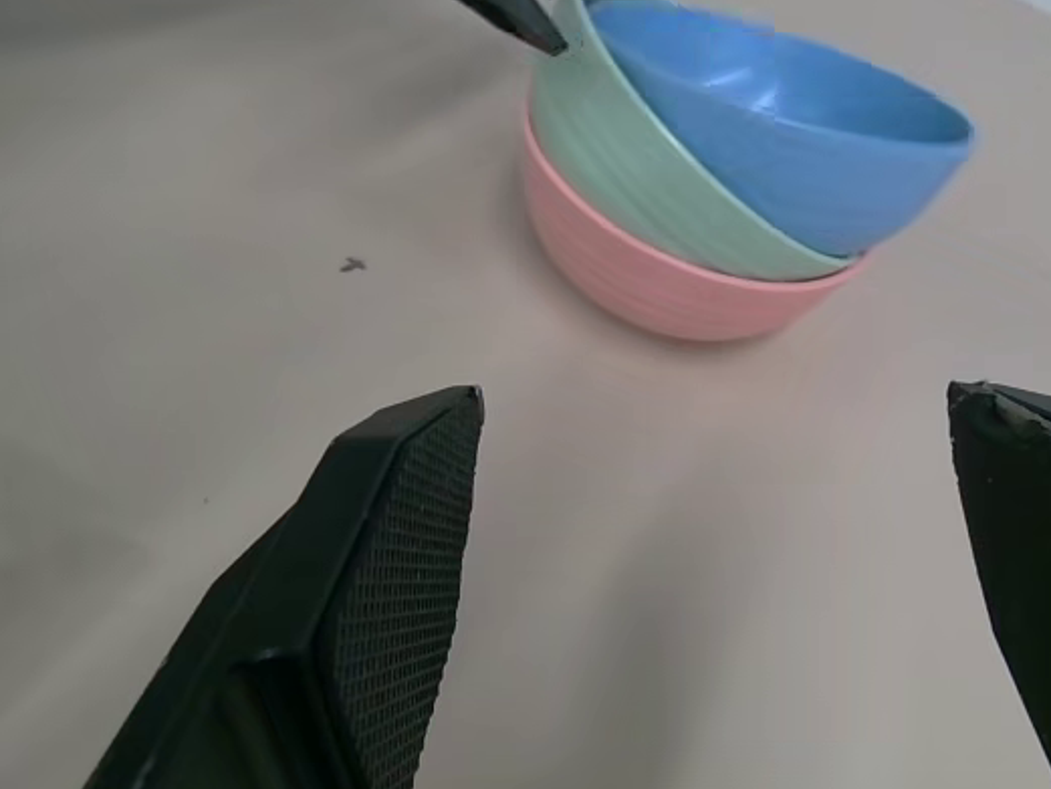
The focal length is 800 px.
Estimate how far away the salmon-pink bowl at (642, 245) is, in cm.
25.8
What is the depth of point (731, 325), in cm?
25.7
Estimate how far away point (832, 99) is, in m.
0.310
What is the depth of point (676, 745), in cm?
19.0
